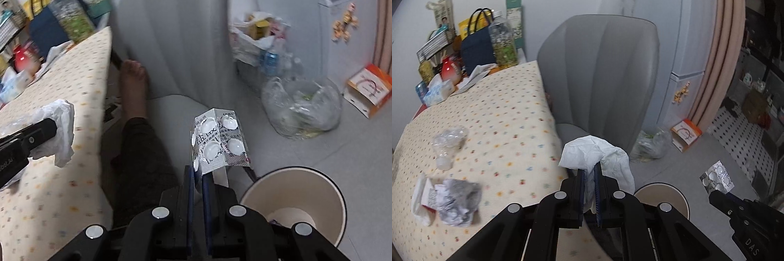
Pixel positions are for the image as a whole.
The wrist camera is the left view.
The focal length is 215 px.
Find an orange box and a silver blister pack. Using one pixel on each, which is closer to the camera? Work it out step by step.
Orange box: at (371, 89), depth ≈ 78.8 cm
Silver blister pack: at (217, 138), depth ≈ 11.7 cm
Compare the depths: 11.7 < 78.8
Closer: silver blister pack
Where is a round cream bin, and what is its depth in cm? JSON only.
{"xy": [294, 207], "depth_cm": 56.1}
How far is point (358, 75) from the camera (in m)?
0.869
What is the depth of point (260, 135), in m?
1.005
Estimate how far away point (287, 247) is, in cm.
6.1
